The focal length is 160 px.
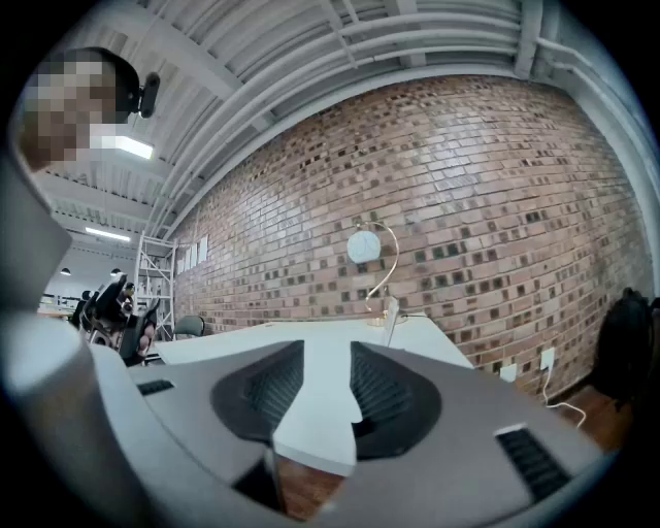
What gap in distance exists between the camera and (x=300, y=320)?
2.642 ft

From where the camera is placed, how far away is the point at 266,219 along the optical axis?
1009 mm

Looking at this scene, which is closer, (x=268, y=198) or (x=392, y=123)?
(x=392, y=123)

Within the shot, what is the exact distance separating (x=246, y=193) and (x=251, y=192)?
5.8cm

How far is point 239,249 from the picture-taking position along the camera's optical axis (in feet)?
3.57

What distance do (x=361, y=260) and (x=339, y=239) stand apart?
21.9cm

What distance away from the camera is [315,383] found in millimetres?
212

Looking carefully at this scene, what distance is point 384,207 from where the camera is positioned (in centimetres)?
70.3

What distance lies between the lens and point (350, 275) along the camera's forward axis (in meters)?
0.73

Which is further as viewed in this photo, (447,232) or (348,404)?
(447,232)

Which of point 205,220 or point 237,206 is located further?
point 205,220

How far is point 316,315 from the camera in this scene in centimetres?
77.3

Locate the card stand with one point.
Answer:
(392, 321)

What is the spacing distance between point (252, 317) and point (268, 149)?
55.19 inches

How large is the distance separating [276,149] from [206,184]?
51.70 inches

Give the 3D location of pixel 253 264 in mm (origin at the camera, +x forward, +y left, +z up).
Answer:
(1002, 533, -11)

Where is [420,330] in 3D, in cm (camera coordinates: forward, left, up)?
(38.2, -25.1, -19.0)

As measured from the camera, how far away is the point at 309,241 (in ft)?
2.77
